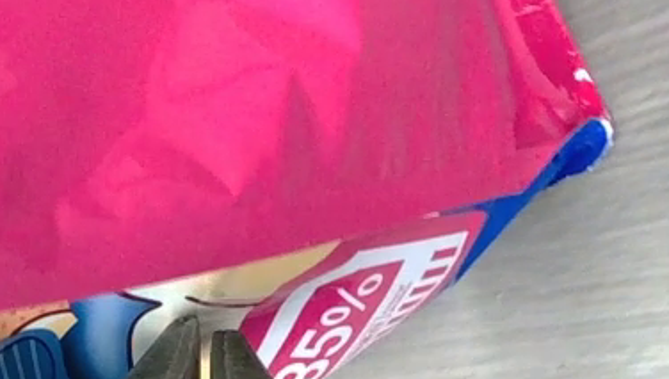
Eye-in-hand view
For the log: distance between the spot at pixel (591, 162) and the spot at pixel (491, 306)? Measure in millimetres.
~50mm

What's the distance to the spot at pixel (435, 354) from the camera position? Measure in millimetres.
~241mm

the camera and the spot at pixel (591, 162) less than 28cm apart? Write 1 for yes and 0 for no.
1

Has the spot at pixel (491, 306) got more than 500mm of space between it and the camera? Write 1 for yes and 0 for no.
0

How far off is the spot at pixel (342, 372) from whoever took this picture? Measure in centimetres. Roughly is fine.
~26cm

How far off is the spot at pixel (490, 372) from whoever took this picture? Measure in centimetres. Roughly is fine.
~23cm

